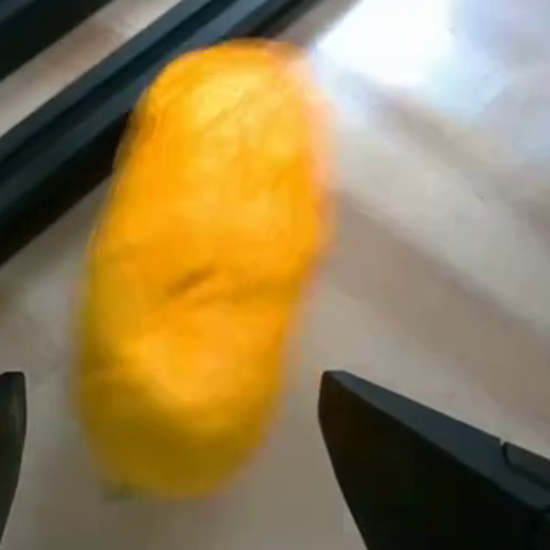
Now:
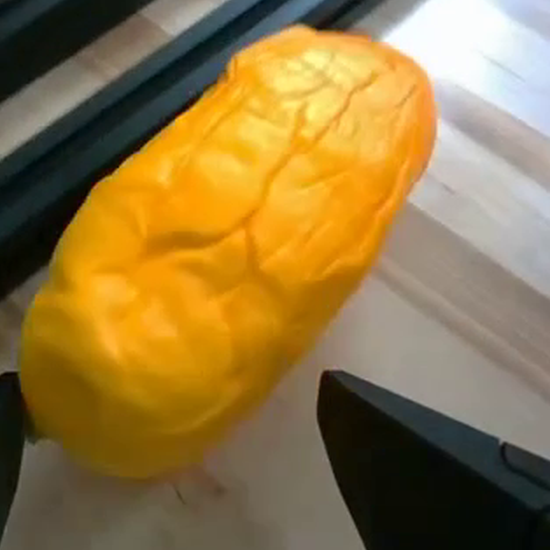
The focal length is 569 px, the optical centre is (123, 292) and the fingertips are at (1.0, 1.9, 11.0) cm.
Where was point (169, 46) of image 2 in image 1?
[117, 53]
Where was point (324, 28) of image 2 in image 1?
[255, 35]
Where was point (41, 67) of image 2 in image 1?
[6, 68]
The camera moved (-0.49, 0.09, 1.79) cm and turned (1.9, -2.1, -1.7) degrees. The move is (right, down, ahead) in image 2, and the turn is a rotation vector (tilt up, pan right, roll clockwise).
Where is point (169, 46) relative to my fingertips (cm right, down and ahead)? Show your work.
In image 1: (117, 53)
Lens distortion: small
With the camera's turn undone = (117, 53) rotated by (-1.9, 2.1, 1.7) degrees = (145, 75)
Disparity in y = 75 - 46 = 29 px
Pixels from centre = 75 - 292 = -217 px
Depth = (focal length · move down - pixels from centre · move ahead) / disparity = (569 · 0.09 - (-217) · 1.79) / 29 = (51.21 - (-388.43)) / 29 = 439.64 / 29 = 15.2 cm
Right of the camera = (x - centre x) · depth / focal length = (169 - 123) · 15.2 / 569 = 1.2 cm
Down from the camera = (y - centre y) · depth / focal length = (46 - 292) · 15.2 / 569 = -6.6 cm
Offset = (right, down, depth) - fingertips = (1.2, -6.6, 15.2) - (1.0, 1.9, 11.0) = (0.2, -8.5, 4.2) cm
Between the fingers? no
